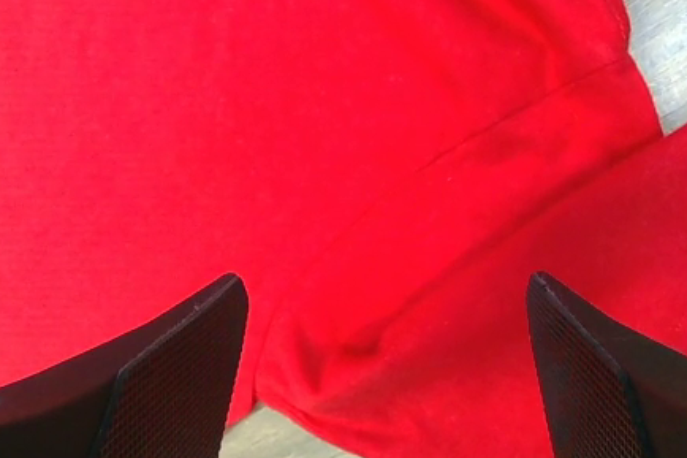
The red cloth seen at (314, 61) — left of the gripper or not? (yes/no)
yes

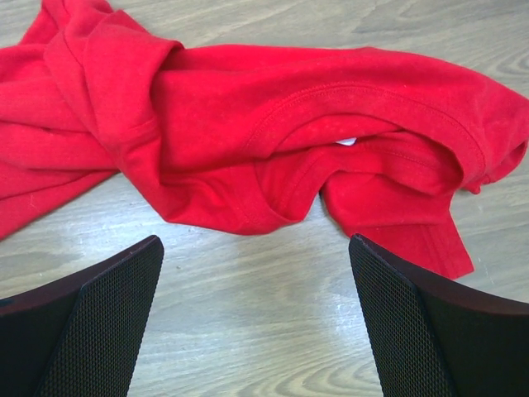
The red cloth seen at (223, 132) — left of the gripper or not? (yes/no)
yes

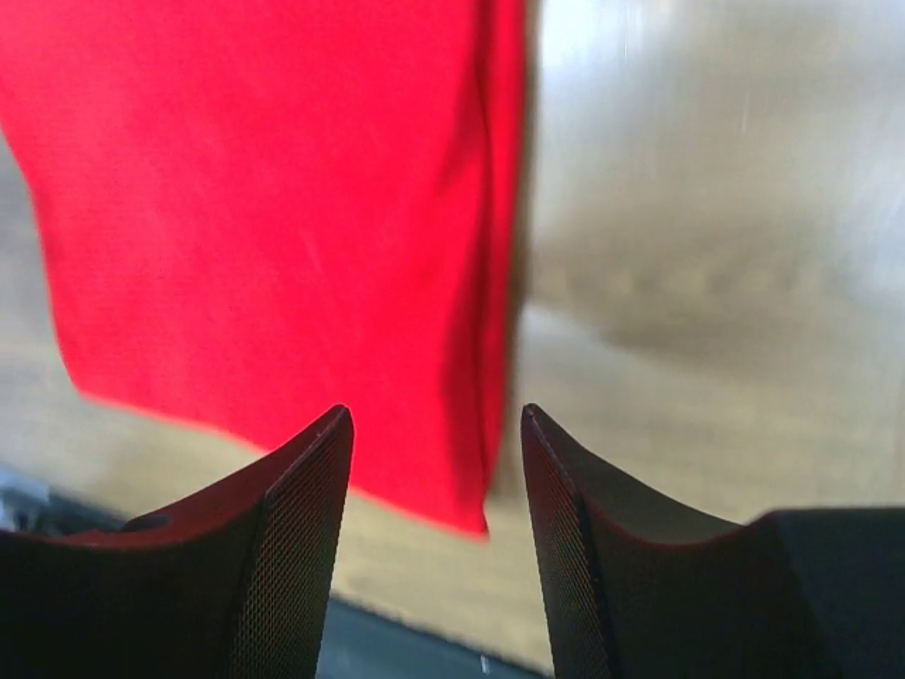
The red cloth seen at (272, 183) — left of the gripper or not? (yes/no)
yes

